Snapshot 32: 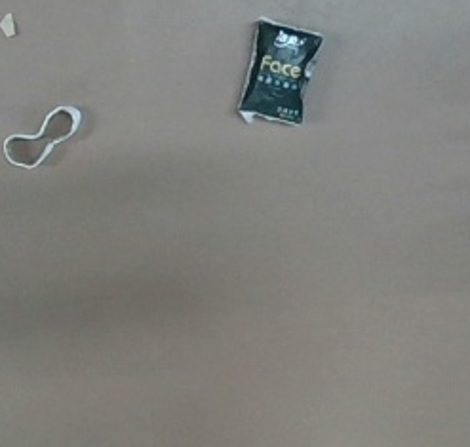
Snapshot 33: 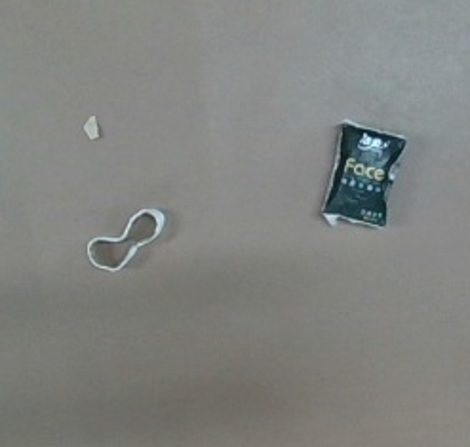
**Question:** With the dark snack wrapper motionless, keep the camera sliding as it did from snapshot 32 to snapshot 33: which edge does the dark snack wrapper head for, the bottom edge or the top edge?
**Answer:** the bottom edge

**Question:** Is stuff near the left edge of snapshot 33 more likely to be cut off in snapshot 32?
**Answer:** yes

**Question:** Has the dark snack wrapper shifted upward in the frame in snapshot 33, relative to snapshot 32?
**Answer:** no

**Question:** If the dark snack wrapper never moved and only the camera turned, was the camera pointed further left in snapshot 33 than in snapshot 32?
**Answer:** yes

